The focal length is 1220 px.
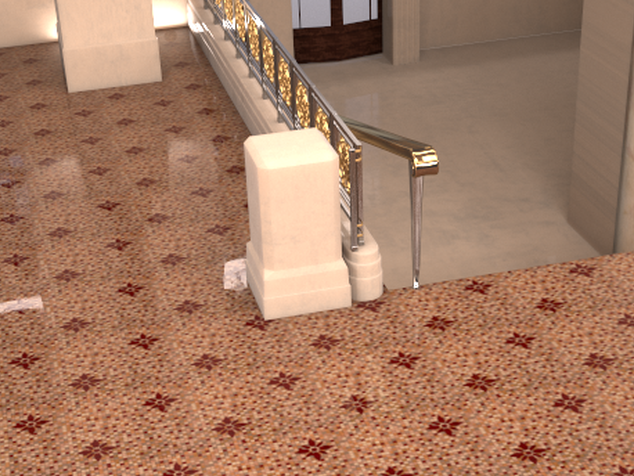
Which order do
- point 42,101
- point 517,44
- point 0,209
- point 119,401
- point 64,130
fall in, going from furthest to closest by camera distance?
point 517,44 → point 42,101 → point 64,130 → point 0,209 → point 119,401

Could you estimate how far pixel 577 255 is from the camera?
1282 cm

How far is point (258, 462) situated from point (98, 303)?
162 cm

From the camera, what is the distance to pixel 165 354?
5714 mm

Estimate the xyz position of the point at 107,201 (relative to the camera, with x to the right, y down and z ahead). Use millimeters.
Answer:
(-1257, -217, 7295)

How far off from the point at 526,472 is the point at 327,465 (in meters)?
0.79

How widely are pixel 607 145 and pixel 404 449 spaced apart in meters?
7.95

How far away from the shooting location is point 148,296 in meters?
6.22

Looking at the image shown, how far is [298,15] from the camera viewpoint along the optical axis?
59.9 ft

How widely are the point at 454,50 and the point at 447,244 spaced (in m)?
6.54

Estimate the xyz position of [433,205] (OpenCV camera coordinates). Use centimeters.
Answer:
(134, -37, 1403)

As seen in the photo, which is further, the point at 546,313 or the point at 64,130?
the point at 64,130

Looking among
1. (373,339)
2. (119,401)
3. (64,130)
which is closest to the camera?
(119,401)

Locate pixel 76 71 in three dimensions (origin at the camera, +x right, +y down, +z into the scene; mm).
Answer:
(-1766, -1221, 8989)

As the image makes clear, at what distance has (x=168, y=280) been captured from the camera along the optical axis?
6378mm

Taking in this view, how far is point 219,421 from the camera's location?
17.1 ft

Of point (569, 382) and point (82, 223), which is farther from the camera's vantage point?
point (82, 223)

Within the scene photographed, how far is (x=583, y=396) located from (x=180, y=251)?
7.98 feet

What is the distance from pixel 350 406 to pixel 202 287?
1341mm

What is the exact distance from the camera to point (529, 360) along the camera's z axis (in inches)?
219

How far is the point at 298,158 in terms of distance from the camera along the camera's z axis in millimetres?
5694

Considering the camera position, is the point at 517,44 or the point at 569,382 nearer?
the point at 569,382

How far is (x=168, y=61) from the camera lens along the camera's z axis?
9598mm
